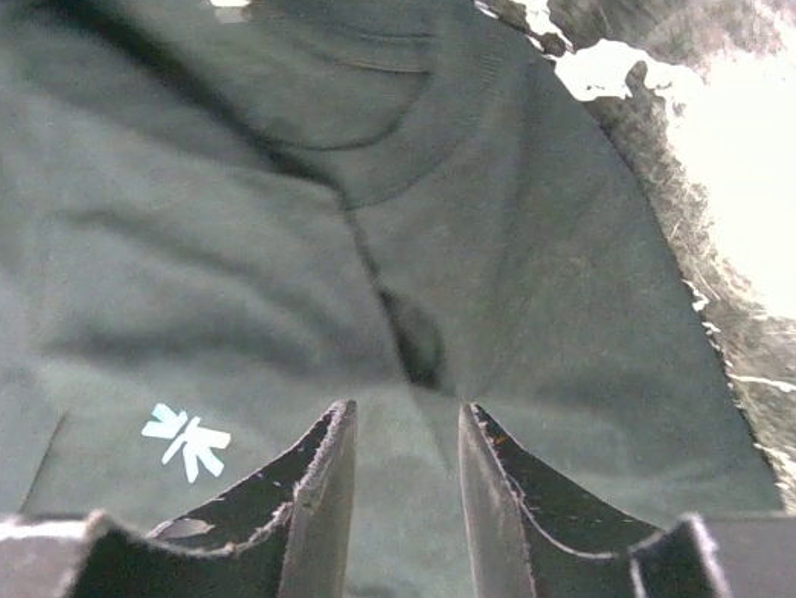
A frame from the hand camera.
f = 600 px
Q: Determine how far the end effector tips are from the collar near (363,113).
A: ~111 mm
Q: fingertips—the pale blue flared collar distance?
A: not in frame
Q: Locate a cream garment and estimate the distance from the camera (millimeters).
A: not visible
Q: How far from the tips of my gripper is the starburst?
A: ~203 mm
